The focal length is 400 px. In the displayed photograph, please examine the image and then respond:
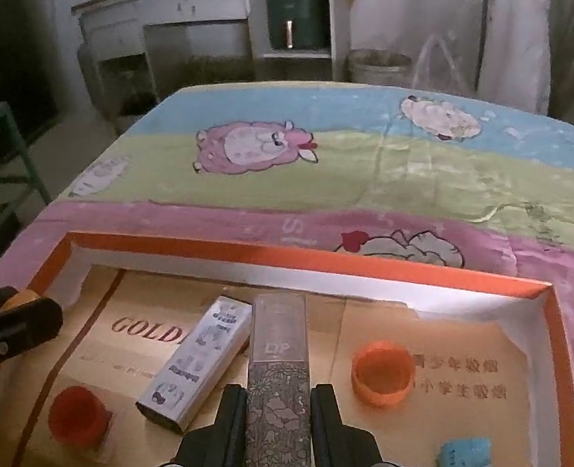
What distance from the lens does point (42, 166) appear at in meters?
1.882

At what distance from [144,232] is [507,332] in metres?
0.252

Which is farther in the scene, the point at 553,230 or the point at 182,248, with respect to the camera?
the point at 553,230

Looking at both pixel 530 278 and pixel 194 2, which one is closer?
pixel 530 278

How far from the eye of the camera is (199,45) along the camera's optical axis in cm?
180.0

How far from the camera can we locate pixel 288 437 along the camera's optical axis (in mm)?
103

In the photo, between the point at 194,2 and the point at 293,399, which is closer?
the point at 293,399

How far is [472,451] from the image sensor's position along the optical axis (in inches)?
5.28

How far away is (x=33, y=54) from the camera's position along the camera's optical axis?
6.963 ft

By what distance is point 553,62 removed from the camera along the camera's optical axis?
1.139 meters

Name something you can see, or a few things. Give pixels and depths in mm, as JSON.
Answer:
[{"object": "orange-rimmed tray", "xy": [553, 340], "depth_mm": 161}]

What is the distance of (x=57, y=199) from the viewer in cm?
34.4

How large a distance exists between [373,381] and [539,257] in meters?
0.160

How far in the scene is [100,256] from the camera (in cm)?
25.1

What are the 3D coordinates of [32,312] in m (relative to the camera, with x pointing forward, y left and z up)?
(0.142, 0.107, -0.029)

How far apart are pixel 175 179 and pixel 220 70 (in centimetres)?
164.5

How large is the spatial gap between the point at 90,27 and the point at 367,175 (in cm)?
186.5

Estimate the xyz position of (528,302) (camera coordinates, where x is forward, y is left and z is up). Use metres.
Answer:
(0.183, -0.128, -0.032)
